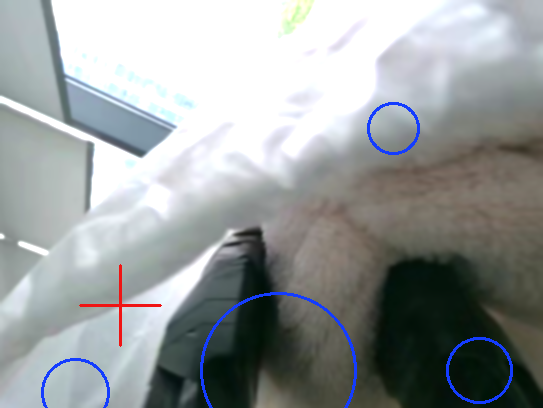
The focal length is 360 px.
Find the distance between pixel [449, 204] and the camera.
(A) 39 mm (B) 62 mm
B
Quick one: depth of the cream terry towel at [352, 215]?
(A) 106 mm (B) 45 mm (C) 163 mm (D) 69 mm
D
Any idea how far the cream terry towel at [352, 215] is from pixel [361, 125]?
18 mm
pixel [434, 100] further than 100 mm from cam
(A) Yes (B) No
B
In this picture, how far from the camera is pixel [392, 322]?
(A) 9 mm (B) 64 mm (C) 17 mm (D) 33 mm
B
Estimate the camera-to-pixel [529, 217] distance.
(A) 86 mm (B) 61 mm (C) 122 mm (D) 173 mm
B
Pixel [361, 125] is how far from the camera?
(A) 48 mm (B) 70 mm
B
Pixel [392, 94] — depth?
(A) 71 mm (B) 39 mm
A
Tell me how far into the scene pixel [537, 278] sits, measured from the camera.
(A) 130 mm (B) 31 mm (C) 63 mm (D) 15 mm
C
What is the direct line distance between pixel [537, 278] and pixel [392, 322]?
27 mm
